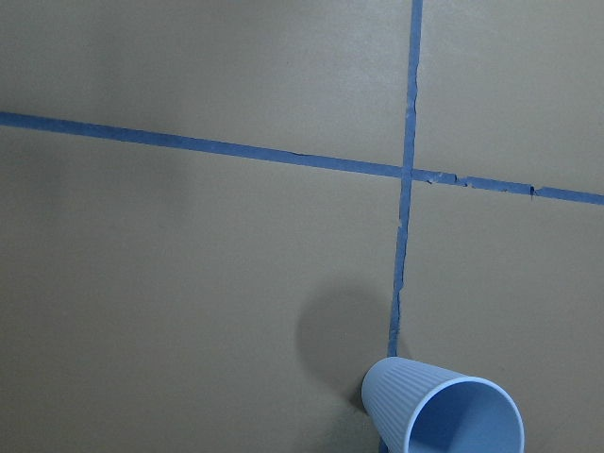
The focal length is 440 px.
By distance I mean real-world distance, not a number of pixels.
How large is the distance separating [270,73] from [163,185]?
4.97 inches

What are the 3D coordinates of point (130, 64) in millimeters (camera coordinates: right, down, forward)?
(-132, -127, 338)

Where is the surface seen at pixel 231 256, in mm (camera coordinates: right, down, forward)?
(-56, 22, 349)

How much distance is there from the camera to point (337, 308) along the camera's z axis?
1.200ft

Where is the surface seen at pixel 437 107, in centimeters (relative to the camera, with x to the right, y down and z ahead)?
(12.1, -10.9, 39.3)

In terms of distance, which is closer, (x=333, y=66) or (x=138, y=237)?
(x=138, y=237)

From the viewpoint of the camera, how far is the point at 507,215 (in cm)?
40.4

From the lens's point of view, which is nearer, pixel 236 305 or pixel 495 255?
pixel 236 305

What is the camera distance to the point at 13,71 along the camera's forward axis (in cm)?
32.0

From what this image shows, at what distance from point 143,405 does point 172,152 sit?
194 mm

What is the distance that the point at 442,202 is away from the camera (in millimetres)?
390

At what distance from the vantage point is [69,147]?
1.071ft

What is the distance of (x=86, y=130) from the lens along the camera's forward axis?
32.9cm

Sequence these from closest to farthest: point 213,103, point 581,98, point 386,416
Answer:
point 386,416 < point 213,103 < point 581,98

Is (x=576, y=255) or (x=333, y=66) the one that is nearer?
(x=333, y=66)

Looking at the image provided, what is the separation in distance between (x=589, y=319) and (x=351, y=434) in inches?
10.02

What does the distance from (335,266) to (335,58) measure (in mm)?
176

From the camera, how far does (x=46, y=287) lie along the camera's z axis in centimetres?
31.9

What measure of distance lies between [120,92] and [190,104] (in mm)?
52

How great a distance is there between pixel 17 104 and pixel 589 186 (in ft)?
1.642

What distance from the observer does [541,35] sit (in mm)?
419

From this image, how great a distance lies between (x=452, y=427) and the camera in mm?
332

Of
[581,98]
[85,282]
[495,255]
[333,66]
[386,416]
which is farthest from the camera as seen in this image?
[581,98]
